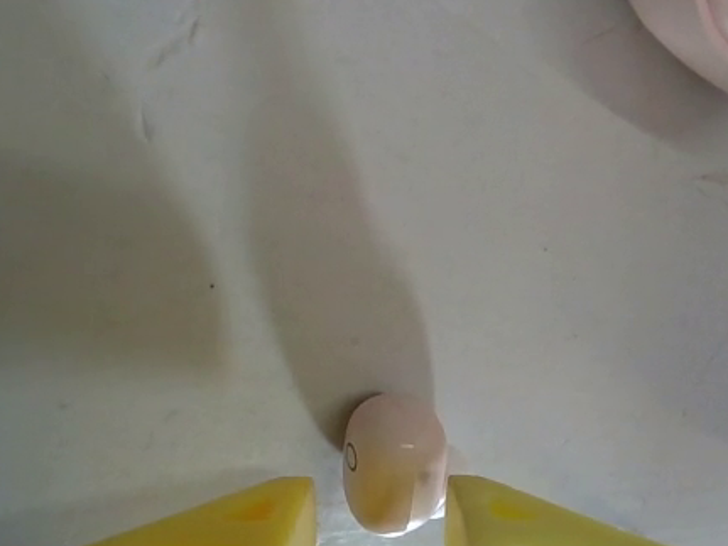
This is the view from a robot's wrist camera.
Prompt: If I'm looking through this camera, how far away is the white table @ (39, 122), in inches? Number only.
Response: 2.6

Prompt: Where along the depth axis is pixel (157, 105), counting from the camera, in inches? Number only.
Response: 2.8

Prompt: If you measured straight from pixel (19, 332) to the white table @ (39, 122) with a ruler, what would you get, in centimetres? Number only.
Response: 2.3

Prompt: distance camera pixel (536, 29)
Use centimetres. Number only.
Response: 8.9

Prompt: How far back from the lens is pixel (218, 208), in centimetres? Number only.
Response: 7.8

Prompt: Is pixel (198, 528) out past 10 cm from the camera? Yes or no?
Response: No.

